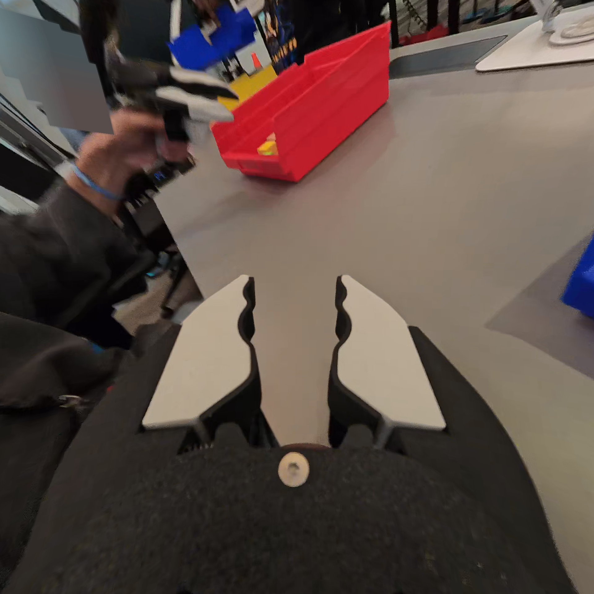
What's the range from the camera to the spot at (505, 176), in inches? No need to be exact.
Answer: 10 inches.
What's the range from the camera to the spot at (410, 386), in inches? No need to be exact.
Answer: 3 inches.
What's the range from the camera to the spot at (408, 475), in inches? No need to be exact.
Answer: 2 inches.
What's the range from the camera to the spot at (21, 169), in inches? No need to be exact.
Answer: 38 inches.
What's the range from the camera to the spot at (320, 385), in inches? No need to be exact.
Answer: 8 inches.
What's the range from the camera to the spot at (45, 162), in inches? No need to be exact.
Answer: 54 inches.
